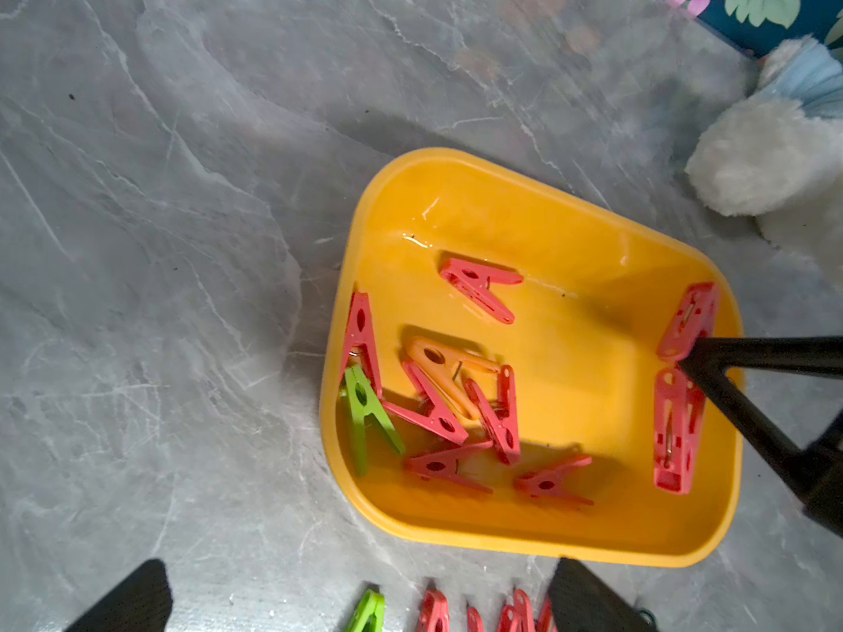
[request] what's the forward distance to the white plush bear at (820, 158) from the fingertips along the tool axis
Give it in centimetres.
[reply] 22.8cm
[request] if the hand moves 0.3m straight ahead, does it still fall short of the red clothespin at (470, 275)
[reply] no
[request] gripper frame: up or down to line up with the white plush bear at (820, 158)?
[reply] up
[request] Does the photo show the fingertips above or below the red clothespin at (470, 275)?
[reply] below
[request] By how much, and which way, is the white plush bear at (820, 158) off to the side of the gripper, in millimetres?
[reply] 302mm to the right
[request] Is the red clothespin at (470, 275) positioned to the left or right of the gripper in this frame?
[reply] right
